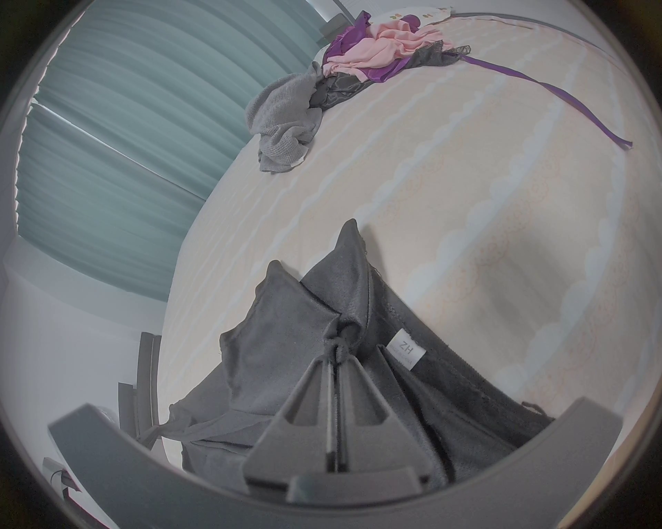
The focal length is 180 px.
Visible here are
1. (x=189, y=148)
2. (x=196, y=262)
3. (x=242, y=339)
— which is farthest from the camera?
(x=189, y=148)

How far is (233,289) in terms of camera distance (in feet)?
0.827

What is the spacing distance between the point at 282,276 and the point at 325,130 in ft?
0.880

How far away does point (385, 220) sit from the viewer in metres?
0.135

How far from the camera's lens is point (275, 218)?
9.60 inches

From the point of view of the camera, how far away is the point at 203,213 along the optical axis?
2.782ft

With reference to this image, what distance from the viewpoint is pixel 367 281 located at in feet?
0.367

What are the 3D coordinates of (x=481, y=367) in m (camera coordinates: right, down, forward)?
(0.079, 0.054, 0.068)

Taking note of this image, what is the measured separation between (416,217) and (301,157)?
22.6 cm

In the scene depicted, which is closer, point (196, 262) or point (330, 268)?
point (330, 268)

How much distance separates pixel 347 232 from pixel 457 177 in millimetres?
95

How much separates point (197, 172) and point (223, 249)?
134.3 centimetres

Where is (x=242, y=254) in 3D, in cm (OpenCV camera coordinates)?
(-14.2, -1.6, 27.2)

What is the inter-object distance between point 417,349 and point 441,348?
0.044ft

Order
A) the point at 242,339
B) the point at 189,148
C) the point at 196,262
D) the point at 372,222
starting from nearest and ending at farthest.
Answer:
1. the point at 372,222
2. the point at 242,339
3. the point at 196,262
4. the point at 189,148

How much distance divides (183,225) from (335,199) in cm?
184.8

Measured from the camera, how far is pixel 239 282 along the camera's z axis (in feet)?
0.806

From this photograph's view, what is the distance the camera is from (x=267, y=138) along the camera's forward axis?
25.0 centimetres

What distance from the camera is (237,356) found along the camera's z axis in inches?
6.70

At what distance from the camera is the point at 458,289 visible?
0.292ft

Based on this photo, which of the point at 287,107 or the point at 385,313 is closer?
the point at 385,313

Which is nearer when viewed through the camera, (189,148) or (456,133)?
(456,133)

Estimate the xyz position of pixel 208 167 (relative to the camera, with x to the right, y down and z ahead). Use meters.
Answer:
(-0.970, -0.771, 1.145)
